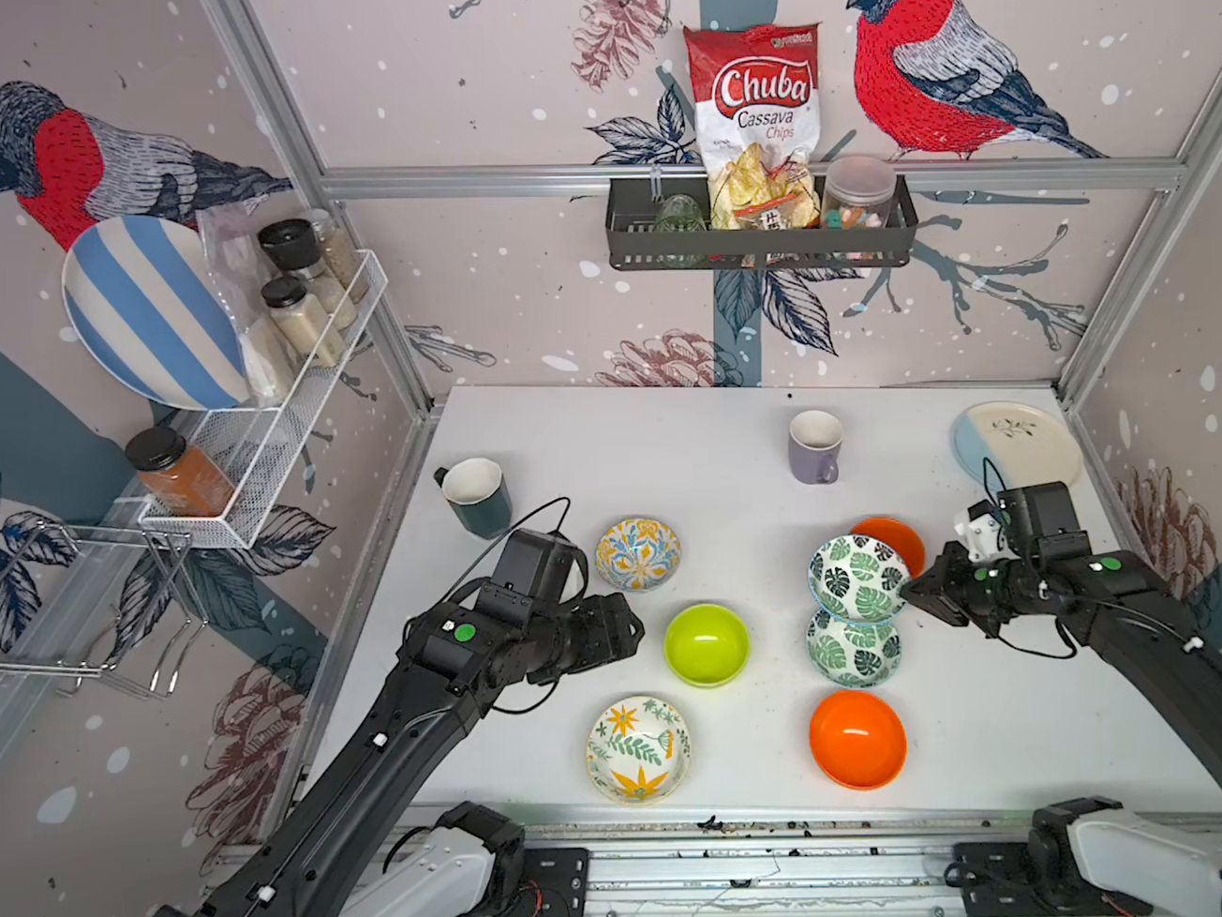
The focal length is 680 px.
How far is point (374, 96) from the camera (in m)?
0.90
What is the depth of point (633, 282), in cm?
112.9
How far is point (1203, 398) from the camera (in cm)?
94.2
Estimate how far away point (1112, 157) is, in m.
0.96
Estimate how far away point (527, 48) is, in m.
0.85
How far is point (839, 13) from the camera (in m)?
0.83
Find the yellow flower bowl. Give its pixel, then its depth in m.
(639, 750), 0.829 m
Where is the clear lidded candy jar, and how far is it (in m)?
(860, 188), 0.830 m
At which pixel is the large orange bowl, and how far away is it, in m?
(857, 738), 0.825 m
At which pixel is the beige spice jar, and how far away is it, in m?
(300, 313), 0.769 m
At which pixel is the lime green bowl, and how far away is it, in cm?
(707, 647), 90.0 cm
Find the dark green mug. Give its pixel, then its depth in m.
(474, 488), 1.024 m
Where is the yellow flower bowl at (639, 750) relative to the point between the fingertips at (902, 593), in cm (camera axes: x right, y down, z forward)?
-31.6, 19.4, 1.6
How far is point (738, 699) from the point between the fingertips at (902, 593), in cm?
25.4
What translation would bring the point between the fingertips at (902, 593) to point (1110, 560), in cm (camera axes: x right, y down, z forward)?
11.8, -7.6, -22.2
